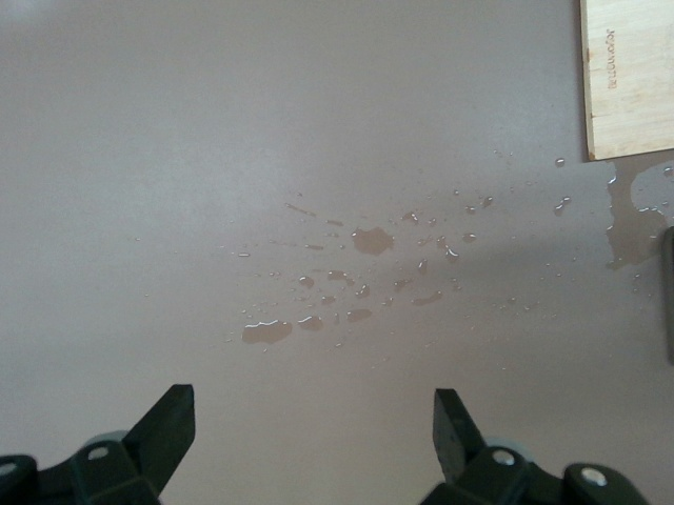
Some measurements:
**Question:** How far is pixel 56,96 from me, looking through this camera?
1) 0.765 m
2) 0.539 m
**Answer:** 2)

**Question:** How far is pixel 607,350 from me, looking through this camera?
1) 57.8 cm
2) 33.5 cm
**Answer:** 1)

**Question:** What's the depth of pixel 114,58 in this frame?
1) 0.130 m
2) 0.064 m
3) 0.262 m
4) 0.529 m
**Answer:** 4)

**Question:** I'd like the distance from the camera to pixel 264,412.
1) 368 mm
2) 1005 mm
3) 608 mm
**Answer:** 3)

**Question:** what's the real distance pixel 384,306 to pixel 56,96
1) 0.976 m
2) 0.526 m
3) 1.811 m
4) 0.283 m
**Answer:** 2)

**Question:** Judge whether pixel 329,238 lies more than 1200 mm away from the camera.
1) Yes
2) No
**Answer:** 2)

